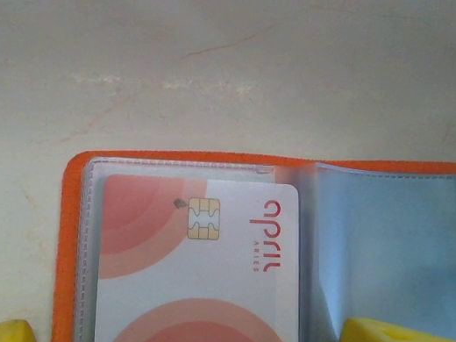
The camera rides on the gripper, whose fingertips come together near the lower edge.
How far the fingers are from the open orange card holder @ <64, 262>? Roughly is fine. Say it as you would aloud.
Four centimetres.
